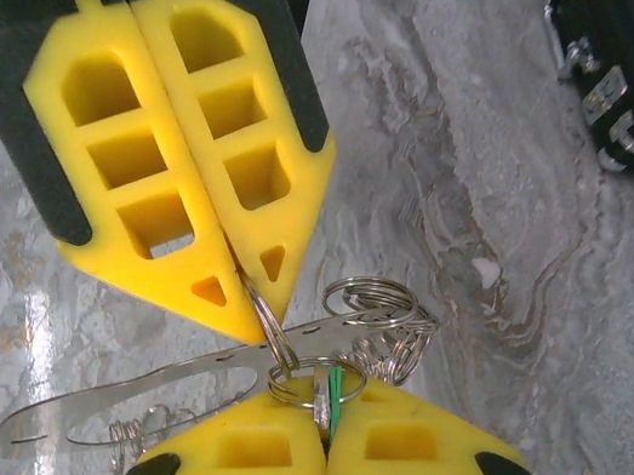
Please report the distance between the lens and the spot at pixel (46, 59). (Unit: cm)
7.4 cm, roughly.
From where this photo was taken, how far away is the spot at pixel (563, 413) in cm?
Maybe 27.6 cm.
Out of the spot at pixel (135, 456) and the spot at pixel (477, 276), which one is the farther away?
The spot at pixel (477, 276), it's more distant.
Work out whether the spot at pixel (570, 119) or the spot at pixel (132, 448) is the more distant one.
The spot at pixel (570, 119).
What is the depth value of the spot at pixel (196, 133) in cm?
Looks like 8.1 cm.
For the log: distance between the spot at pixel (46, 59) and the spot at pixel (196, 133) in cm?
Best guess: 2.5 cm.
